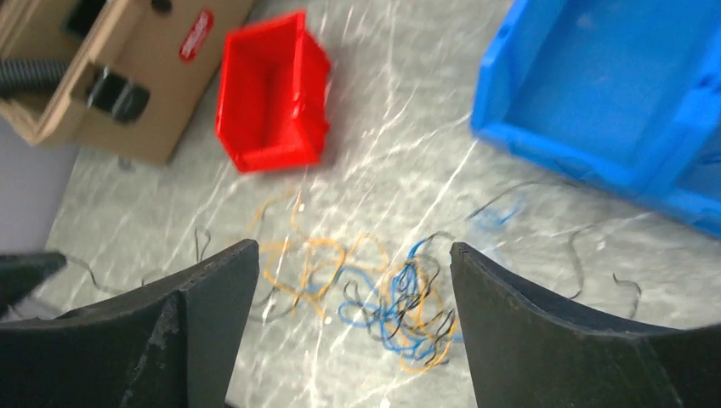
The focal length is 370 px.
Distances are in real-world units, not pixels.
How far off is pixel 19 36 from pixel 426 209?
621 millimetres

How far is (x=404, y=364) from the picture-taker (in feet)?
1.256

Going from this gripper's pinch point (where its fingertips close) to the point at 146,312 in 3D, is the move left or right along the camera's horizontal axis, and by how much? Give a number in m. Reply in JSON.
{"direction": "left", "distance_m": 0.040}

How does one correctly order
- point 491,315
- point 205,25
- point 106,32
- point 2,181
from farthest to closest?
point 2,181 > point 205,25 > point 106,32 > point 491,315

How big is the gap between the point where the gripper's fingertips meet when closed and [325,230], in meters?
0.306

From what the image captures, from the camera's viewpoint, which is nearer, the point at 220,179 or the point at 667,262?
the point at 667,262

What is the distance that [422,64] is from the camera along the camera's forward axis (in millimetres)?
452

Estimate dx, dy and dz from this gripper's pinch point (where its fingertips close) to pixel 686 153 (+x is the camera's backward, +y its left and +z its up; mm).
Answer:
(-102, -226, 52)

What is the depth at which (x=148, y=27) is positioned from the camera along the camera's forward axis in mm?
454

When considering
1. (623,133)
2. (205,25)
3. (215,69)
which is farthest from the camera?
(215,69)

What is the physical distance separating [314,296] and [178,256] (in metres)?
0.235

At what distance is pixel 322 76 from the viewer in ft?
1.593

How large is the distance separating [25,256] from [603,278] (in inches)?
19.90

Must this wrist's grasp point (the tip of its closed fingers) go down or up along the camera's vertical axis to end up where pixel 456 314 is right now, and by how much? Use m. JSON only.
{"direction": "down", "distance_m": 0.096}

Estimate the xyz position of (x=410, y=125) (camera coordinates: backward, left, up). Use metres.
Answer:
(-0.440, -0.051, 0.092)

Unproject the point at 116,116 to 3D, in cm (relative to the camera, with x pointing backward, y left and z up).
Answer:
(-41.2, 28.3, 9.7)

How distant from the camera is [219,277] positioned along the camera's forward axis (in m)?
0.109

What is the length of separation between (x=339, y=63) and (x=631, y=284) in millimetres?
416

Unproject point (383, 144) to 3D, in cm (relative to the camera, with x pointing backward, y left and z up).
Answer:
(-44.7, -2.0, 7.1)

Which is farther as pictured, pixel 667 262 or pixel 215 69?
pixel 215 69

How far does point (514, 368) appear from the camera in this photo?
83 millimetres

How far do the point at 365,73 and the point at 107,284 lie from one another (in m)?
0.516

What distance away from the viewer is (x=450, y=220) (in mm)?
398

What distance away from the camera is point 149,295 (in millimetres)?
87

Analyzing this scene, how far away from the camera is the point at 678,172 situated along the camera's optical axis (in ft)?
0.866

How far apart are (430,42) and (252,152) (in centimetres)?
25.9
